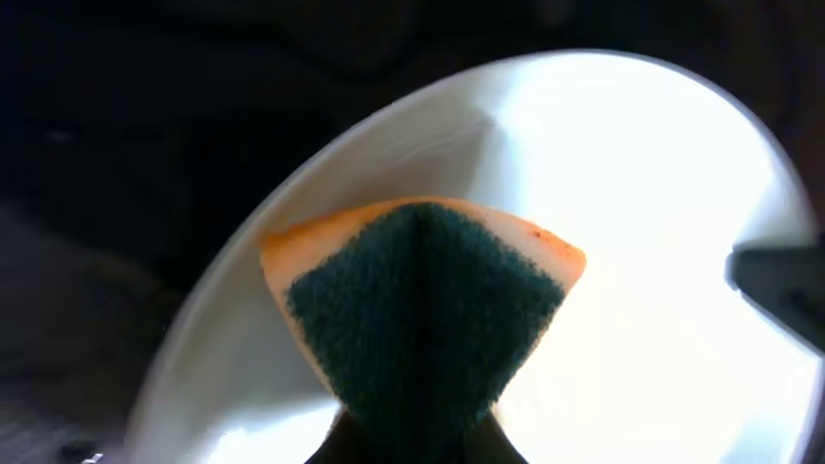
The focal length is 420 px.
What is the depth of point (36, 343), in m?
0.077
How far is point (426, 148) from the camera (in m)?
0.094
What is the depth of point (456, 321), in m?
0.068
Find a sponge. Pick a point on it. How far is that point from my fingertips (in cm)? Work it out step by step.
Where the fingertips would meet: pixel (411, 381), depth ≈ 9.5 cm
Sponge: pixel (419, 282), depth ≈ 7.2 cm
Ahead = object depth - fingertip depth = 7.2 - 9.5 = -2.3 cm
Right of the fingertips ≈ 0.2 cm
Down from the fingertips ≈ -2.5 cm
Distance = √(ahead² + right² + down²) = √((-2.3)² + 0.2² + (-2.5)²) = 3.4 cm
